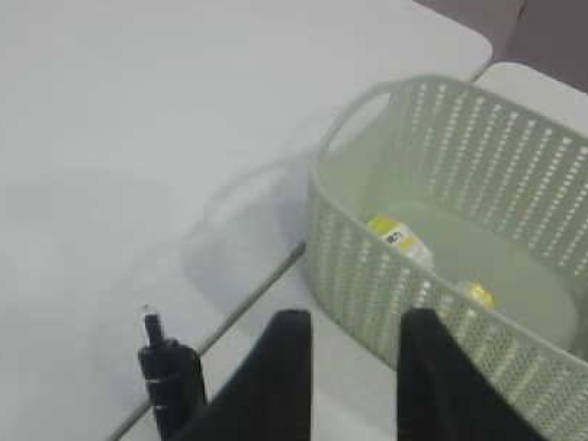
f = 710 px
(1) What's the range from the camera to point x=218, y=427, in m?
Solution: About 0.085 m.
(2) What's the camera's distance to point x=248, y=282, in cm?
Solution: About 41.6 cm from the camera.
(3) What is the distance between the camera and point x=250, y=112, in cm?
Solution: Estimated at 52.5 cm.
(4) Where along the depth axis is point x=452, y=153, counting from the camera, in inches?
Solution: Depth: 17.8 in.
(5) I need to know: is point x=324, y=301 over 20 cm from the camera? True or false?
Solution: True.
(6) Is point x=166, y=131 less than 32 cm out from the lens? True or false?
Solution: False.
